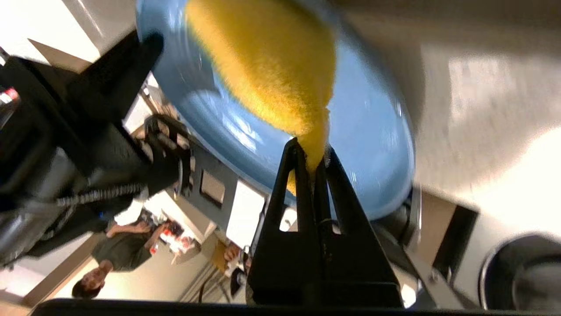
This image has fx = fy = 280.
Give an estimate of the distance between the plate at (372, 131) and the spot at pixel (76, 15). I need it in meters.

Somewhere around 0.372 metres.

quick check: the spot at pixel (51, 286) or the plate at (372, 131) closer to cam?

The plate at (372, 131) is closest.

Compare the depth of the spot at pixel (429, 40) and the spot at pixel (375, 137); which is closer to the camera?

The spot at pixel (429, 40), by the look of it.

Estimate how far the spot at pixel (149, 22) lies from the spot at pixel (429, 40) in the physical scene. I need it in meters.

Close to 0.175 metres.

